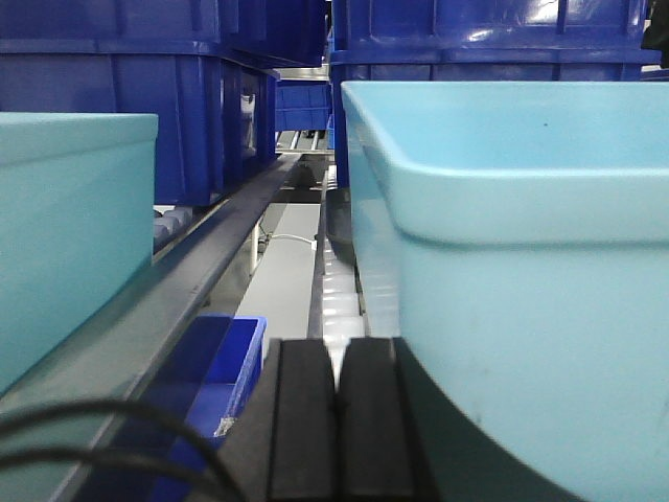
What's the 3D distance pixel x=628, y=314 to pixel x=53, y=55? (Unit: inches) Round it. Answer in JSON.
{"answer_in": 23}
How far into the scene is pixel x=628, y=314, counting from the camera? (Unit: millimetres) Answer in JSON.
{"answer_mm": 147}
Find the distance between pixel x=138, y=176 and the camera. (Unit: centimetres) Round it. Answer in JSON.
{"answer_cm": 35}
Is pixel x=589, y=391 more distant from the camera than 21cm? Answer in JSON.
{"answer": false}
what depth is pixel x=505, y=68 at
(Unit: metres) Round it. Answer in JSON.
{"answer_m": 0.57}
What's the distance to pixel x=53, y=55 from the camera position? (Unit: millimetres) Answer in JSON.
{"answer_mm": 544}
